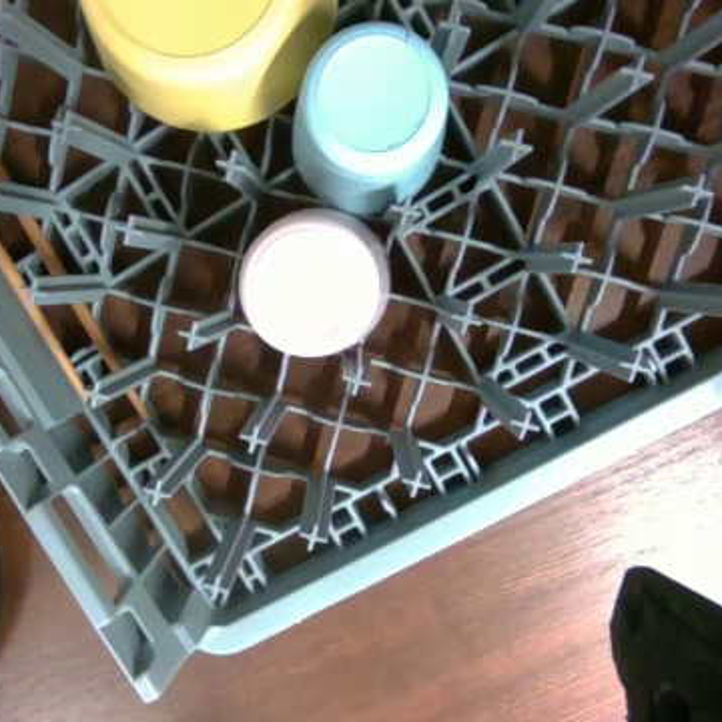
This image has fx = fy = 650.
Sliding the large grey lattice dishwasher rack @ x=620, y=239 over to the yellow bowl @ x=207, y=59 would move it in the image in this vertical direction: up.
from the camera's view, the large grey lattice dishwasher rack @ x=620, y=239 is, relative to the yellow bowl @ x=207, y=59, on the right.
